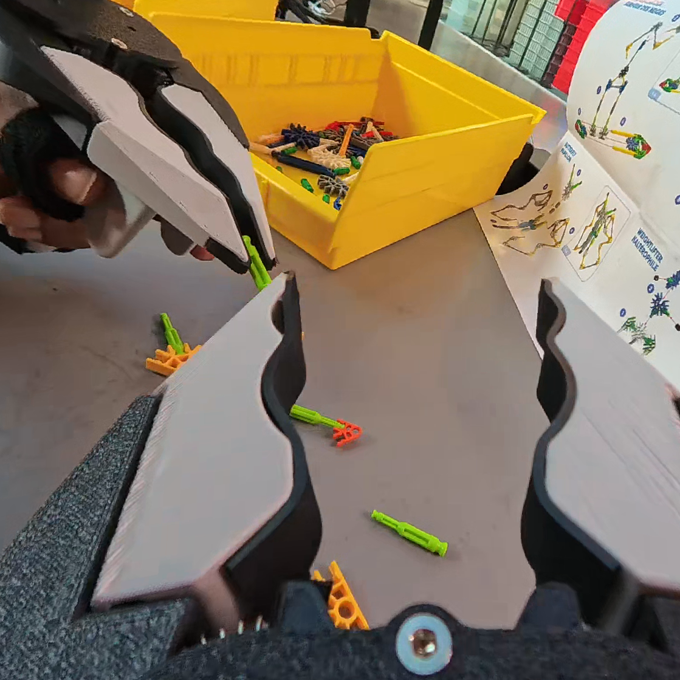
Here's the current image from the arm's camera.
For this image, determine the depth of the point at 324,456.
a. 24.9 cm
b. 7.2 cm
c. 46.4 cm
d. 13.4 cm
a
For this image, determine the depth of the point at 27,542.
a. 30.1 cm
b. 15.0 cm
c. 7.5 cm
c
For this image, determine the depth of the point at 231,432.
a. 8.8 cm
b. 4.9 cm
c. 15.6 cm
a
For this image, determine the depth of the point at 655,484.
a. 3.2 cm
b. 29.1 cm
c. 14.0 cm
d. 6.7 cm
d
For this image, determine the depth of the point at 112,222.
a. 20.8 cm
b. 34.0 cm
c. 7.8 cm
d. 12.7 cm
a
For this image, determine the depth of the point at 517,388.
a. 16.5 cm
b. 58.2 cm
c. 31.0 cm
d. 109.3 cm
c
